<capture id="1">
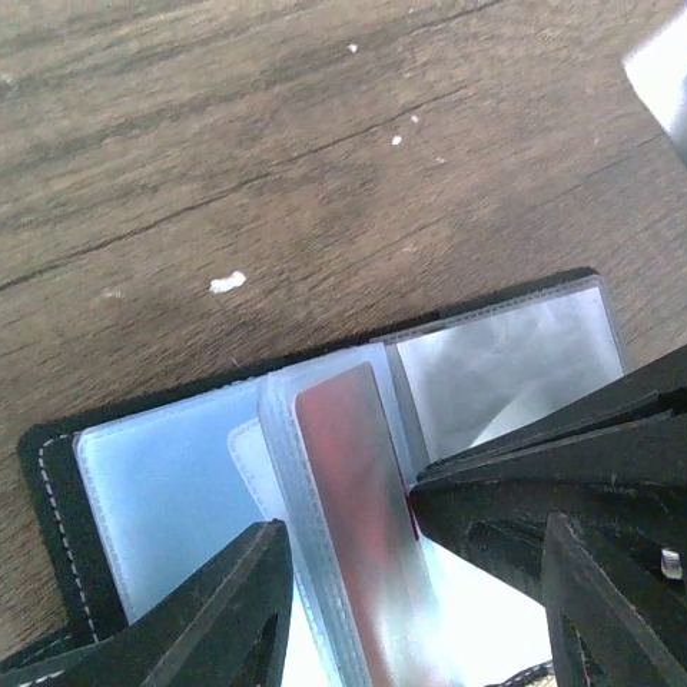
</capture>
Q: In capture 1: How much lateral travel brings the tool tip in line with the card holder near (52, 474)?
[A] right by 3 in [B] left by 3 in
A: B
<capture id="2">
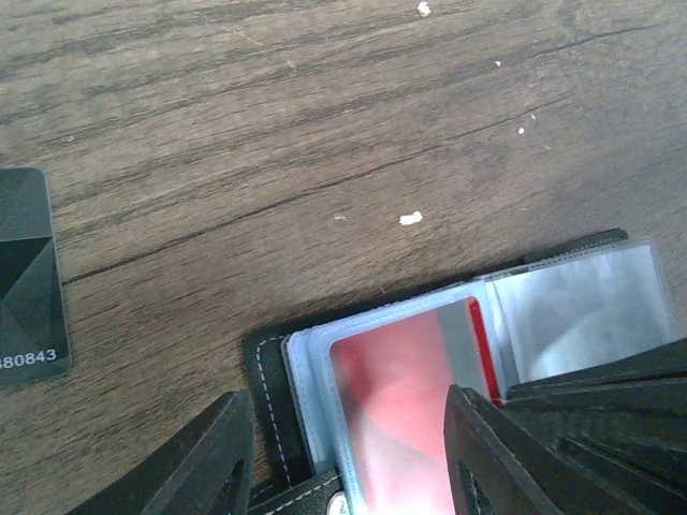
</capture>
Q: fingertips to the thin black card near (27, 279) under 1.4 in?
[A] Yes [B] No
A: B
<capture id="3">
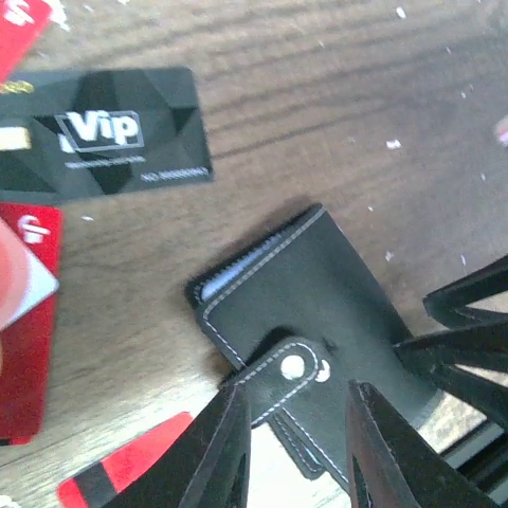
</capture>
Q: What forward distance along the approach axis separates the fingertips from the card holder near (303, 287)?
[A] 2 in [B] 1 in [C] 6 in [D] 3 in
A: D
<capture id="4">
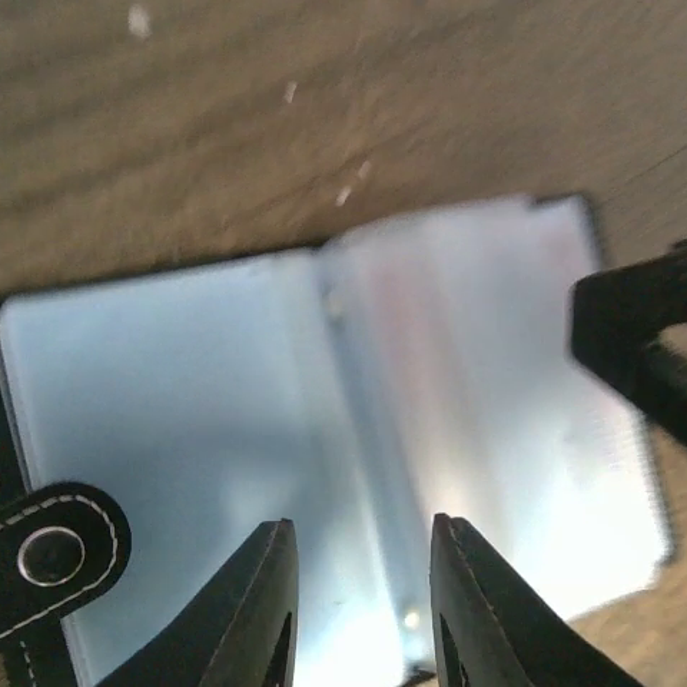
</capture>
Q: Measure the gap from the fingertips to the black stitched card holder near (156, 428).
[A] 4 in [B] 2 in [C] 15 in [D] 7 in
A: B
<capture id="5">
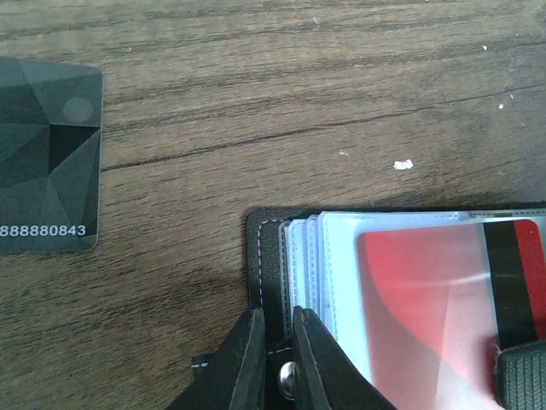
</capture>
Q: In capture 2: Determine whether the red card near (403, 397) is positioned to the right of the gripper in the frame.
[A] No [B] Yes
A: B
